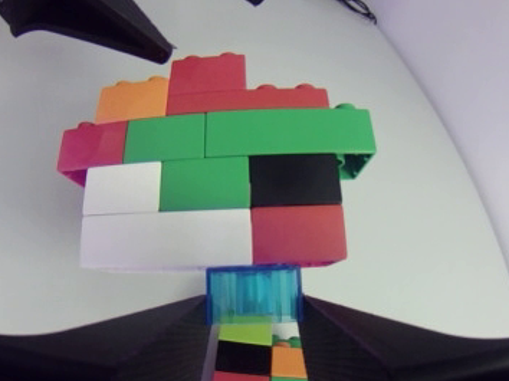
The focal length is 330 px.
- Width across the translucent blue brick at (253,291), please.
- 1.8 centimeters
